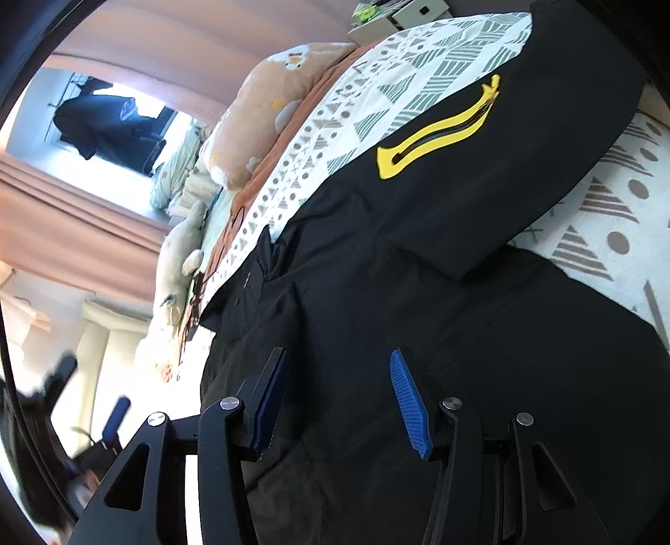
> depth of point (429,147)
22.6cm
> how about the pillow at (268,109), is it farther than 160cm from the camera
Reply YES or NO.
NO
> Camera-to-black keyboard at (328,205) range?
I can't tell, because I don't see any black keyboard.
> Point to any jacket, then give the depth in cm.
(418,335), 17.7cm
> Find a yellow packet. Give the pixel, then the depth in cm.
I don't see any yellow packet in this image.
